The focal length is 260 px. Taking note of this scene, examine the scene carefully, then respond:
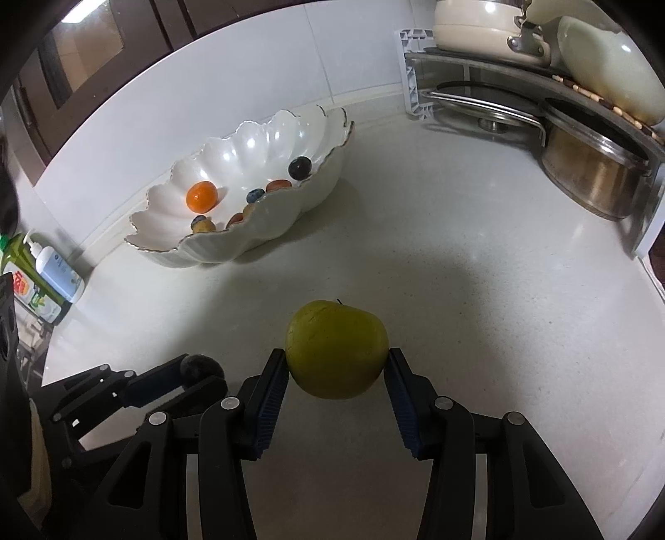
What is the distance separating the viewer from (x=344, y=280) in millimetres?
193

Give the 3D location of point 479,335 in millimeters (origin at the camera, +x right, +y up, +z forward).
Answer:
(92, -32, 144)

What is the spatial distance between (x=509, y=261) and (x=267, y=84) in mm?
405

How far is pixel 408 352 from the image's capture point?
15.0 cm

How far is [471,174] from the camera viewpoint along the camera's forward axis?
241 mm

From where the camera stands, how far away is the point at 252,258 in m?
0.234

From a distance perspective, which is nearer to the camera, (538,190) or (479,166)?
(538,190)

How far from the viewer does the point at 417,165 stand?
0.269 m

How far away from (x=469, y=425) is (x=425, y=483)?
0.243 ft

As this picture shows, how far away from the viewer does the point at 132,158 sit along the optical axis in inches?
11.38

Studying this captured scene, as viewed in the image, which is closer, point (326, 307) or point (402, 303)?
point (326, 307)

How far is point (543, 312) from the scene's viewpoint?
138 mm

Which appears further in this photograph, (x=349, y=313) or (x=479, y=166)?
(x=479, y=166)

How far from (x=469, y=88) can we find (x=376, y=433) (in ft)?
1.811

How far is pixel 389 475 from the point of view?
10.9cm

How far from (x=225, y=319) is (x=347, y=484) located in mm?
155

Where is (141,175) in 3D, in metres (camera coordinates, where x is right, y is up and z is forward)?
(-0.340, 0.192, 0.320)
